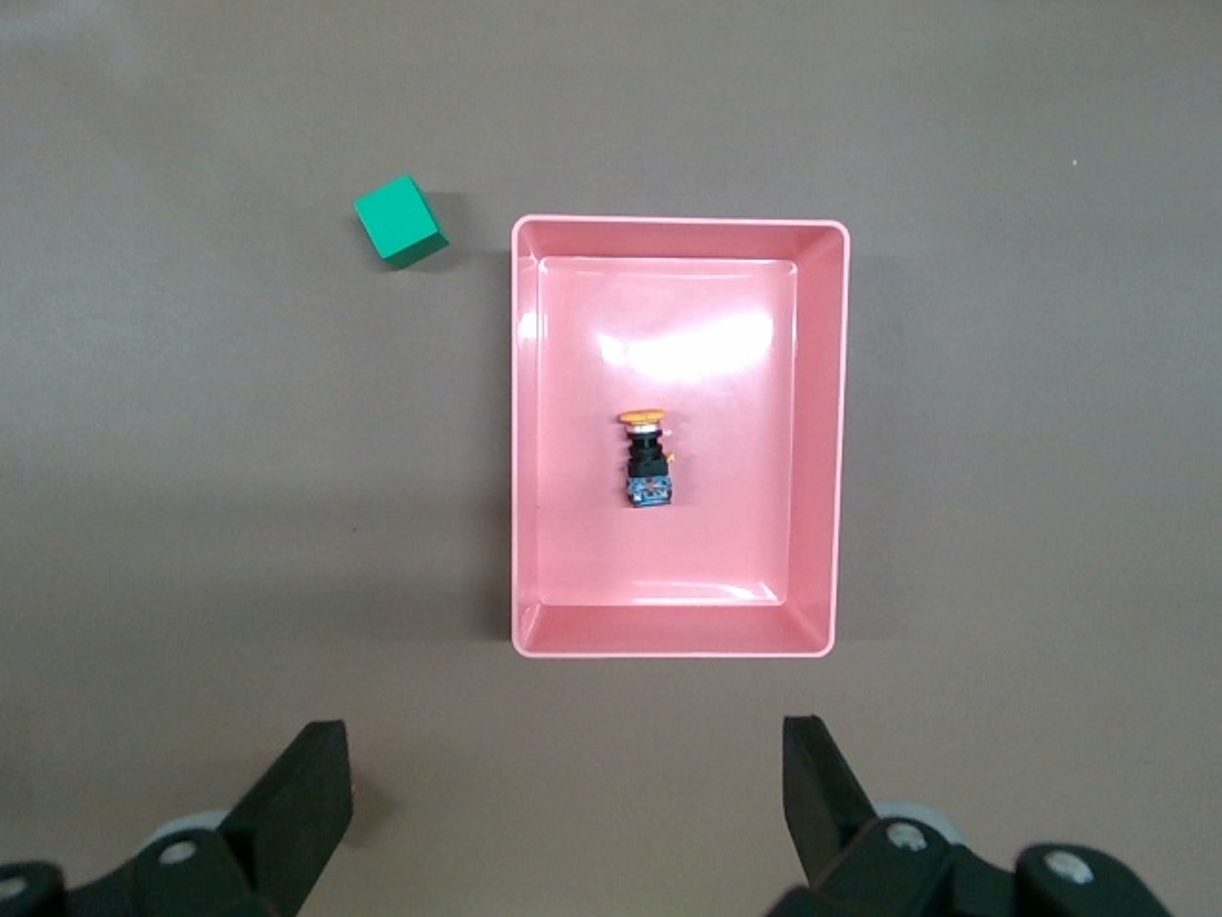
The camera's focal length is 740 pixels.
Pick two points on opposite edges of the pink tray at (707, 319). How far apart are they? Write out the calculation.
Actual size ≈ 32.4 cm
Edges: (680, 220), (680, 654)
Size in pixels = 654 - 220 = 434 px
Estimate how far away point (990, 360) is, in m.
0.632
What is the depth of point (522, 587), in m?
0.572
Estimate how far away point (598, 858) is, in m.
0.667
